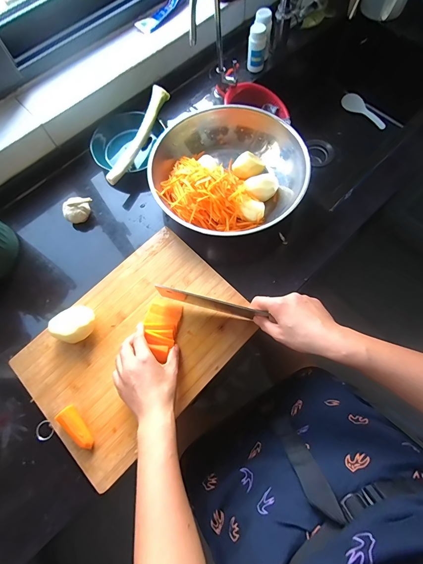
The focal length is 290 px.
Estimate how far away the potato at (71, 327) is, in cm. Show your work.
Opposite edges: (47, 324), (94, 324)
Real size ≈ 8.1 cm
Size in pixels = 94 - 47 = 47 px
Distance from the camera = focal length · real size / size in pixels = 290 · 8.1 / 47 = 50.0 cm
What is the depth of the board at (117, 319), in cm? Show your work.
Opposite edges: (54, 431), (215, 271)
Real size ≈ 39.3 cm
Size in pixels = √((215 - 54)² + (431 - 271)²) = 227 px
Distance from the camera = focal length · real size / size in pixels = 290 · 39.3 / 227 = 50.2 cm
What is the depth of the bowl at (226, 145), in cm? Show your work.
Opposite edges: (146, 170), (311, 170)
Real size ≈ 33.7 cm
Size in pixels = 311 - 146 = 165 px
Distance from the camera = focal length · real size / size in pixels = 290 · 33.7 / 165 = 59.2 cm
